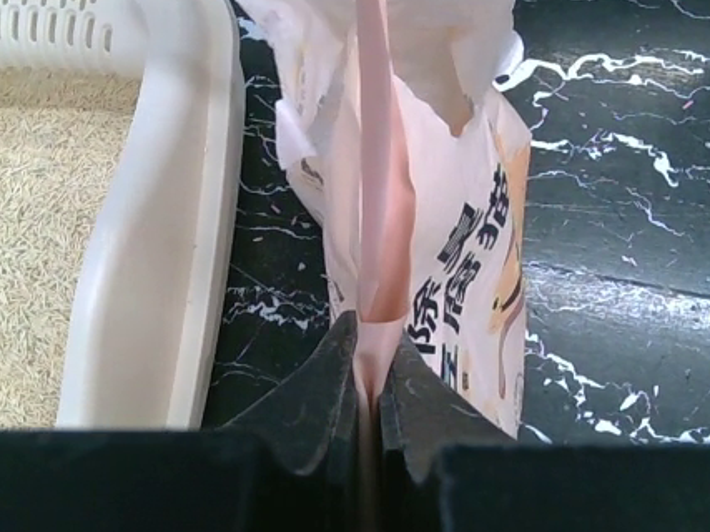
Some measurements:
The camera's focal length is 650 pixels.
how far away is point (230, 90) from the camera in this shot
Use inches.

Maybe 13.9 inches.

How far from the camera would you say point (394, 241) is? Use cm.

I'd estimate 12.2 centimetres.

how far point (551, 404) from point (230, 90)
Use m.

Around 0.258 metres, point to point.

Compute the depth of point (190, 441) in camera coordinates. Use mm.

Somewhere near 35 millimetres.

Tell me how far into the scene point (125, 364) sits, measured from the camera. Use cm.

Around 30.5 centimetres.

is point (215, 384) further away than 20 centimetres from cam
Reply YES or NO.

YES

